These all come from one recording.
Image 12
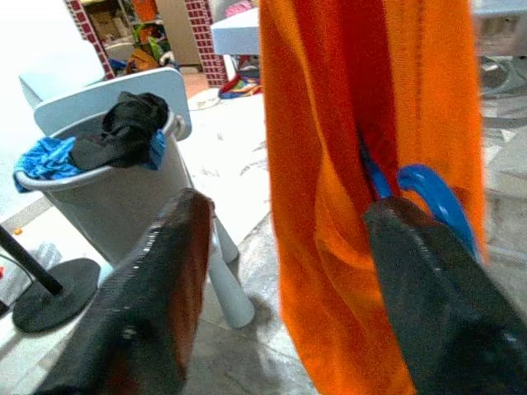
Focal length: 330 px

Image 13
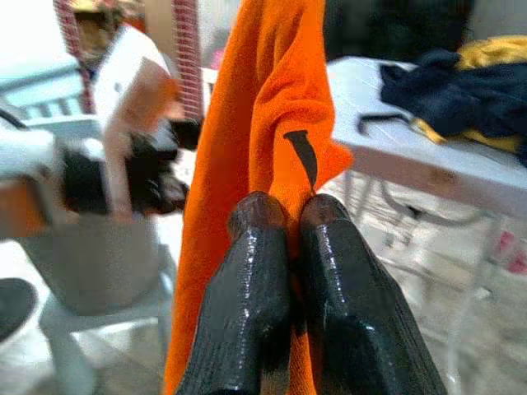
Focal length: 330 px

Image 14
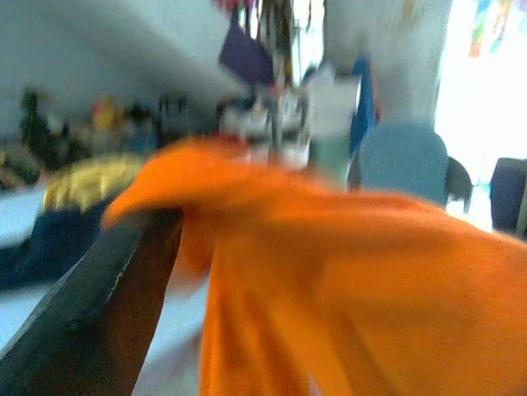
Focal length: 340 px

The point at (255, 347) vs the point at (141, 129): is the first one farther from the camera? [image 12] yep
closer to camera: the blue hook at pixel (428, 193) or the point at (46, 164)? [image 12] the blue hook at pixel (428, 193)
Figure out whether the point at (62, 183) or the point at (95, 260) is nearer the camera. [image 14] the point at (95, 260)
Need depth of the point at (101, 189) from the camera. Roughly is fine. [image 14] ~55cm
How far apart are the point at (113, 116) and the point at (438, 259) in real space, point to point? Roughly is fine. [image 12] ~66cm
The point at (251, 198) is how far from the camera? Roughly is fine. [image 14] ~9cm
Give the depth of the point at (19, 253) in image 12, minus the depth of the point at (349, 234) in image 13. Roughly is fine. 100cm
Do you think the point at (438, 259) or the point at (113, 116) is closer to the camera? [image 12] the point at (438, 259)
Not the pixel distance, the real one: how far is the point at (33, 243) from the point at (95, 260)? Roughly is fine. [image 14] ~43cm
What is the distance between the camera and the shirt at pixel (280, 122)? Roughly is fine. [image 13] ~11cm
